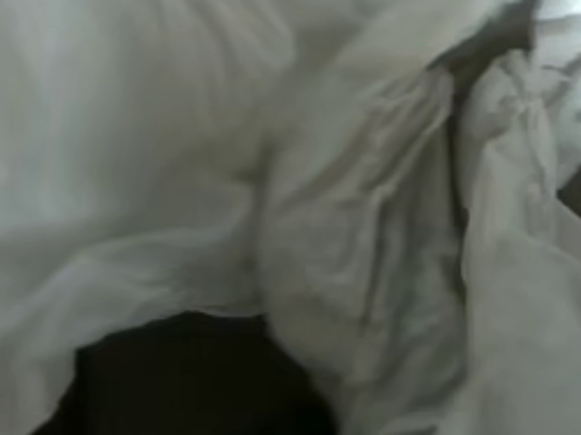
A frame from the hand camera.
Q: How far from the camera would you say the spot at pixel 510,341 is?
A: The spot at pixel 510,341 sits 6.9 centimeters from the camera.
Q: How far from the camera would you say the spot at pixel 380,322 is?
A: The spot at pixel 380,322 sits 8.1 centimeters from the camera.
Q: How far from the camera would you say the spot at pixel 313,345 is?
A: The spot at pixel 313,345 sits 8.4 centimeters from the camera.
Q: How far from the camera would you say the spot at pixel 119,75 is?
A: The spot at pixel 119,75 sits 8.0 centimeters from the camera.
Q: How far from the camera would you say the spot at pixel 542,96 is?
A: The spot at pixel 542,96 sits 8.1 centimeters from the camera.
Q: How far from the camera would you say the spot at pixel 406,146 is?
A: The spot at pixel 406,146 sits 8.2 centimeters from the camera.
